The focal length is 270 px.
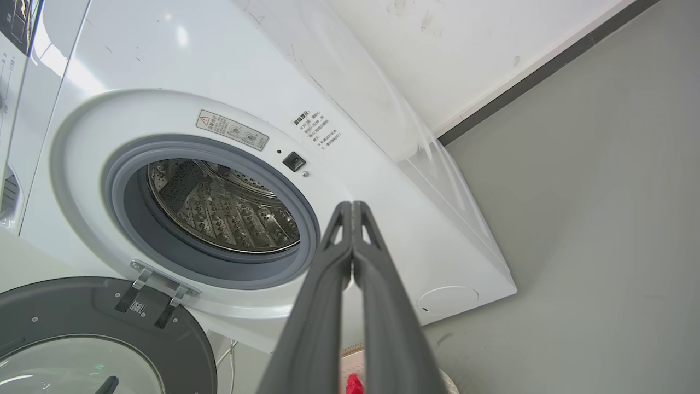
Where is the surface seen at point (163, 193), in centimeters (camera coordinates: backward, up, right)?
(-62.5, 0.1, -43.4)

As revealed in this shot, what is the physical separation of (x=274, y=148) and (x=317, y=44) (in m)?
0.15

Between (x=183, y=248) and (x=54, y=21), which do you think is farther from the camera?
(x=183, y=248)

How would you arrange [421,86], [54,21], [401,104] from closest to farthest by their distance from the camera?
[54,21], [401,104], [421,86]

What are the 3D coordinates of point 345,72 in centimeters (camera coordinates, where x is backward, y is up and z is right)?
(-38.0, 17.2, -0.4)

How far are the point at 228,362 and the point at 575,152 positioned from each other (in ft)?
4.63

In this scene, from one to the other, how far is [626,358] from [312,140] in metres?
0.53

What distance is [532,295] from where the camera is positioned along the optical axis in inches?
19.41

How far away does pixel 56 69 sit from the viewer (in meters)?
0.27

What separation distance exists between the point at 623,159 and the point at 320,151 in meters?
0.61

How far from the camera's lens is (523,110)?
0.79 meters

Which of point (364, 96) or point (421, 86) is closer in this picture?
point (364, 96)

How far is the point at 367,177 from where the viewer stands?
332mm

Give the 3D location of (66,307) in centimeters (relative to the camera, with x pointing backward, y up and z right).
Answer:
(-42.3, -19.0, -46.8)

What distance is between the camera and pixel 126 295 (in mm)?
475

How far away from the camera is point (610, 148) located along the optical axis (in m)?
0.54

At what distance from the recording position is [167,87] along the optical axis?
272mm

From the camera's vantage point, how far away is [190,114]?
310 millimetres

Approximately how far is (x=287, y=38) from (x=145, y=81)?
0.15m

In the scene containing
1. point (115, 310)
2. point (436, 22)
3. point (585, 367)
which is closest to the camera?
point (585, 367)

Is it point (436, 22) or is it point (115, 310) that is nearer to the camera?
point (115, 310)

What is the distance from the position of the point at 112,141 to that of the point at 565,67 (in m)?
1.08

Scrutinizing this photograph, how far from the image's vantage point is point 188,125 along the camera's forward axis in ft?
1.05
